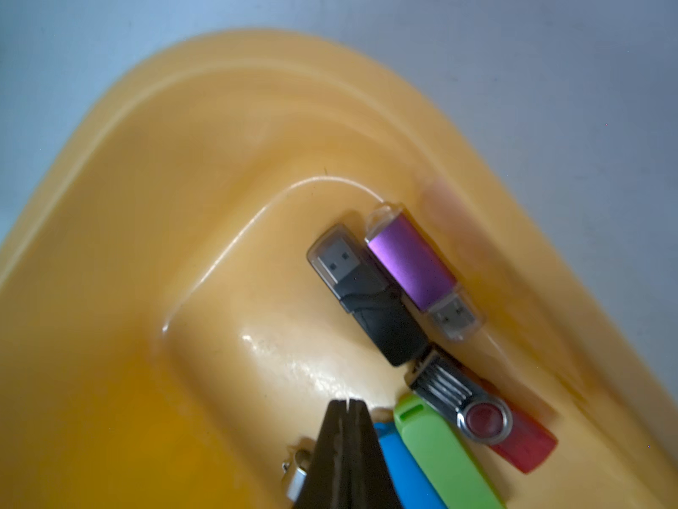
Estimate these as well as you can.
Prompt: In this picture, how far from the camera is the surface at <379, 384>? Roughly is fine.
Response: Around 12 centimeters.

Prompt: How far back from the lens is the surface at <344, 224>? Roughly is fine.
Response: Around 11 centimeters.

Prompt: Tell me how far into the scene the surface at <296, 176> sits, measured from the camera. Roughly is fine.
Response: Around 11 centimeters.

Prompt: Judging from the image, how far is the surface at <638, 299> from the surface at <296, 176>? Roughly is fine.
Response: Around 13 centimeters.

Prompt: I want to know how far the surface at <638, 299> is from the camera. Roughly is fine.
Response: Around 10 centimeters.

